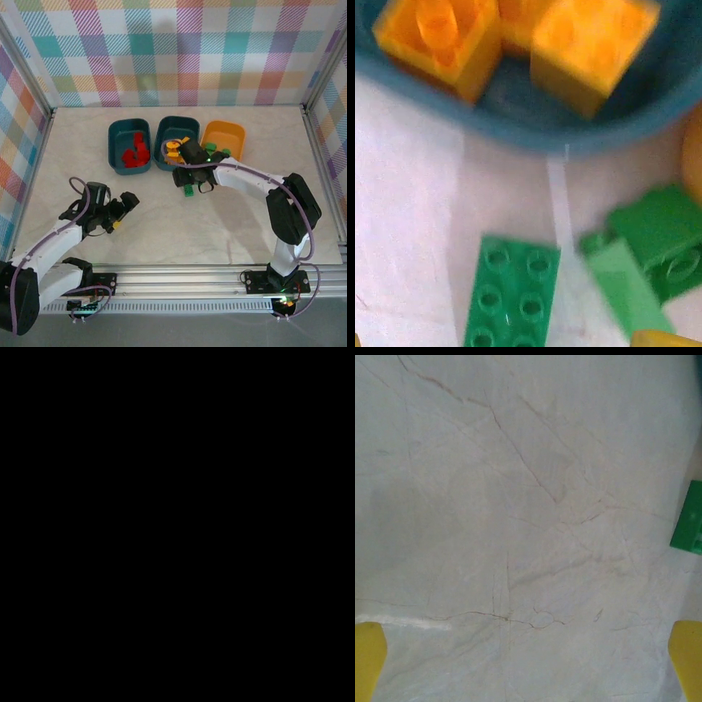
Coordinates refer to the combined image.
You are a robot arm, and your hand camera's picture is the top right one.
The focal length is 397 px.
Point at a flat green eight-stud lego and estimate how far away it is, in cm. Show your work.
Pixel: (508, 321)
Opposite edges: (468, 314), (548, 327)
Apparent span = √((548 - 468)² + (327 - 314)²) = 81 px
True span ≈ 3.1 cm
Depth = focal length × true span / apparent span = 397 × 3.1 / 81 = 15.2 cm
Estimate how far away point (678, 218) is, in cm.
14.3
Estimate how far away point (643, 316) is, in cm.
13.7
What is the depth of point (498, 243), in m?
0.154
